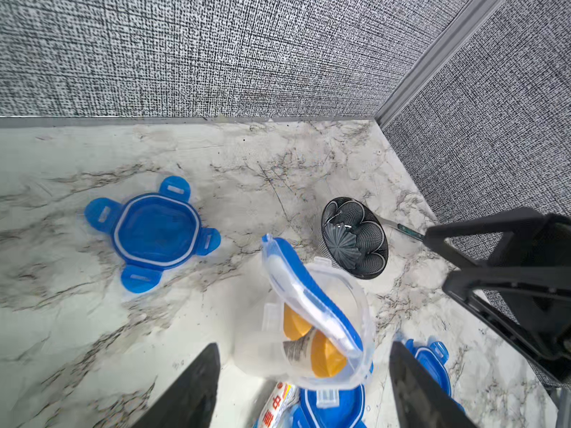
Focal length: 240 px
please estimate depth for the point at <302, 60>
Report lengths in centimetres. 39.6 cm
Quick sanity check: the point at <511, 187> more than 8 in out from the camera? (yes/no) yes
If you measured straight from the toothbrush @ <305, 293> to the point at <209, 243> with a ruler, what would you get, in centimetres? 16.6 cm
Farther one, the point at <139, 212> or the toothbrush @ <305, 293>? the point at <139, 212>
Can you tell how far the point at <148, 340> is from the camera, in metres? 0.224 m
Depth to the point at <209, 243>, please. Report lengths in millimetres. 276 mm
